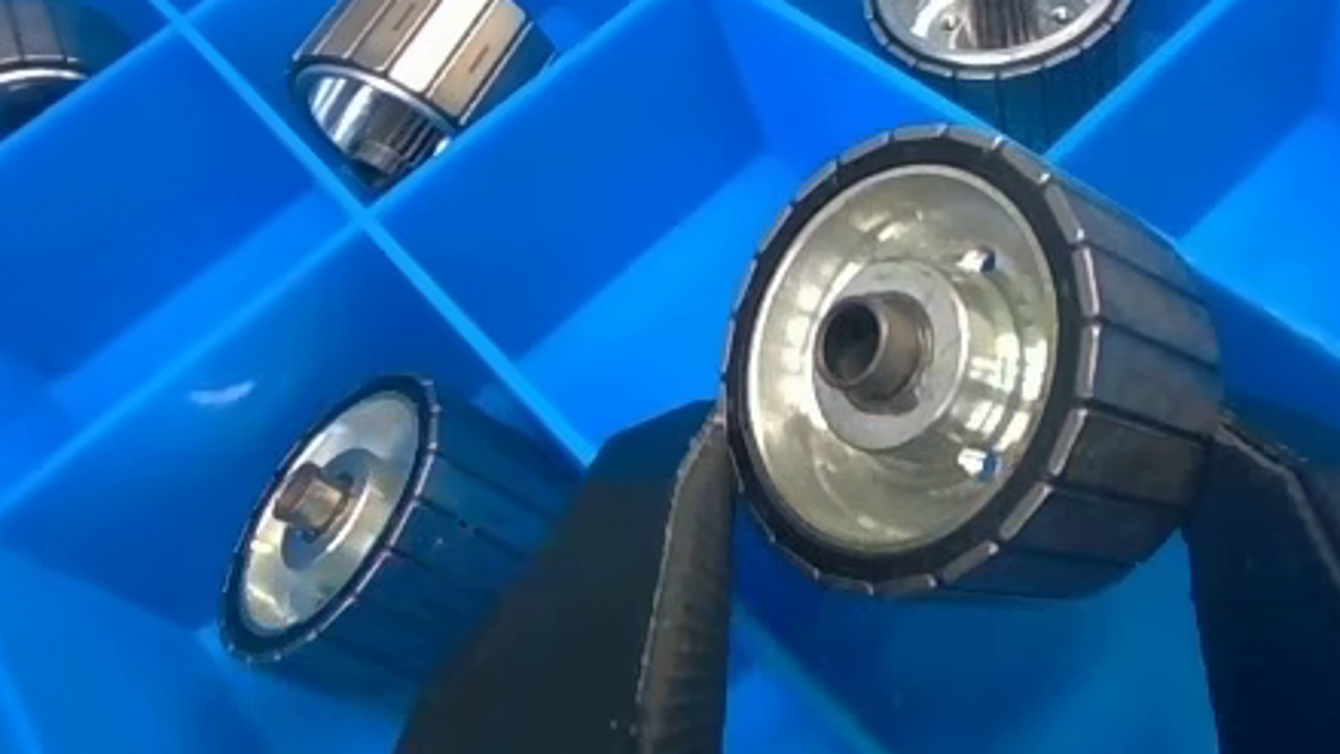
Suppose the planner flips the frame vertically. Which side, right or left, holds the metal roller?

right

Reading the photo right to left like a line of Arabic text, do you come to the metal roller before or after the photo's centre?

before

